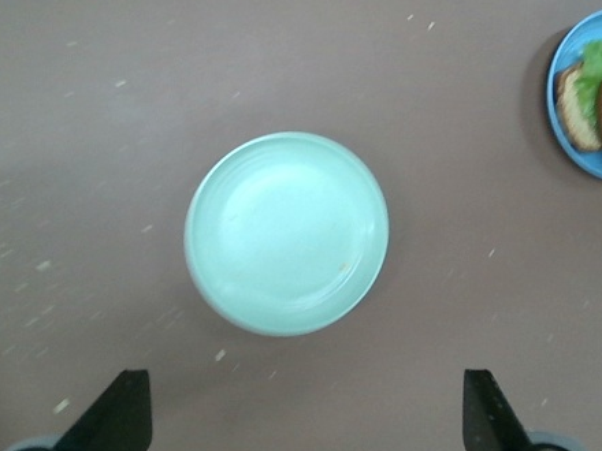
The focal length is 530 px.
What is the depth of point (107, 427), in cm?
12.2
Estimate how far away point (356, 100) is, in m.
0.557
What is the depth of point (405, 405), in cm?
57.6
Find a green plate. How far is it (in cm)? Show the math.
Position in the image: (288, 223)
Endpoints: (194, 280), (379, 188)
Span in the image = √((379 − 194)² + (280 − 188)²) = 207 px
Actual span ≈ 20.2 cm
Distance from the camera = focal length × actual span / span in the image = 530 × 20.2 / 207 = 51.7 cm
